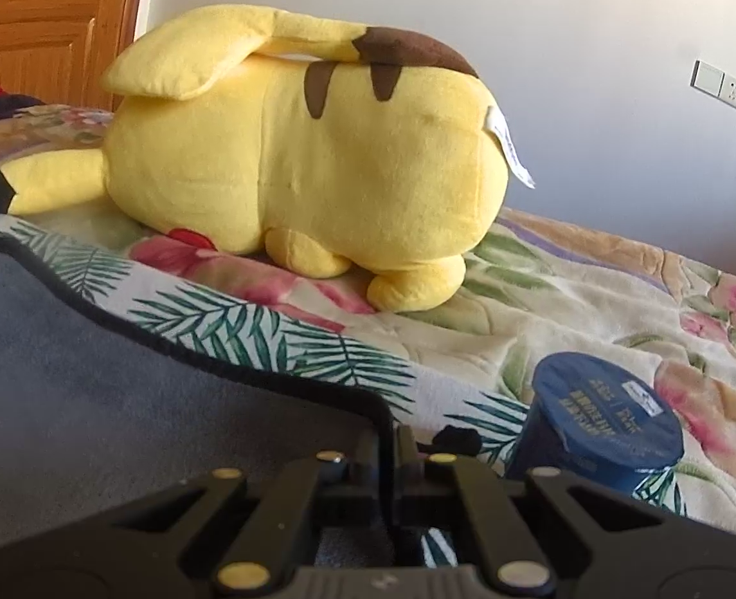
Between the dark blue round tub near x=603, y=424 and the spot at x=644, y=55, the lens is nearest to the dark blue round tub near x=603, y=424.
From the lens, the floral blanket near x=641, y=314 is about 44.3 cm away.
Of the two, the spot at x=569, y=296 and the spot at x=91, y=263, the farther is the spot at x=569, y=296.
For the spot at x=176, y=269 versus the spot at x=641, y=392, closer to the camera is the spot at x=641, y=392.
